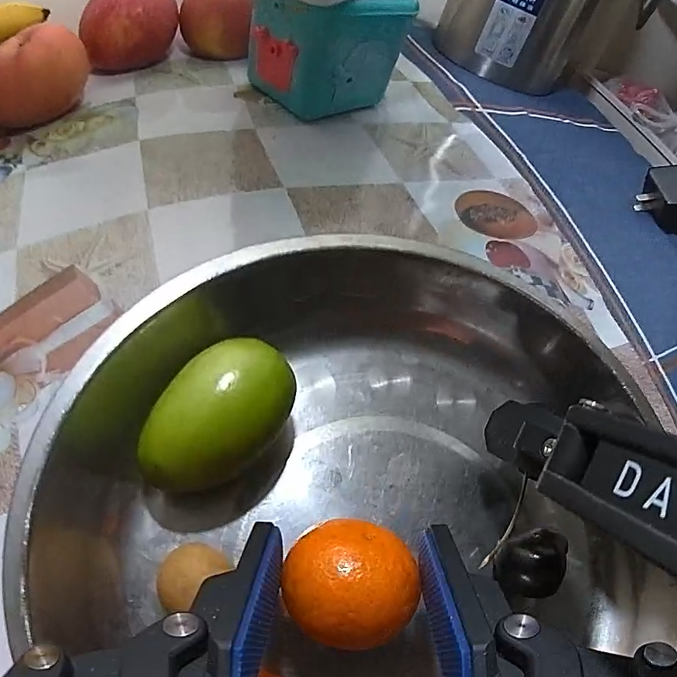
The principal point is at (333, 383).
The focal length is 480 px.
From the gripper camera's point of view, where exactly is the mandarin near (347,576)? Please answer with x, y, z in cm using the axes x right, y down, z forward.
(0.1, 3.8, 10.5)

